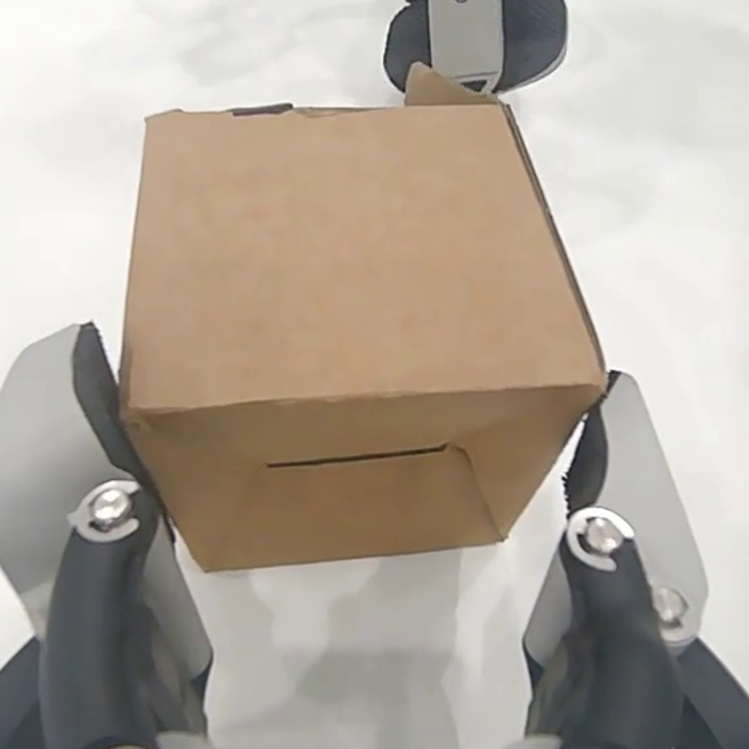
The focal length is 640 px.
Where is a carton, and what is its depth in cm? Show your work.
Pixel: (349, 234)
Edges: (124, 343), (593, 328)
Apparent span = sqrt((593 - 124)^2 + (343 - 328)^2) = 469 px
Actual span ≈ 8.0 cm
Depth = focal length * actual span / apparent span = 640 * 8.0 / 469 = 10.9 cm
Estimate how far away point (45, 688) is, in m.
0.067
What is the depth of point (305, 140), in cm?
13.3
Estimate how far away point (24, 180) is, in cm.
24.4
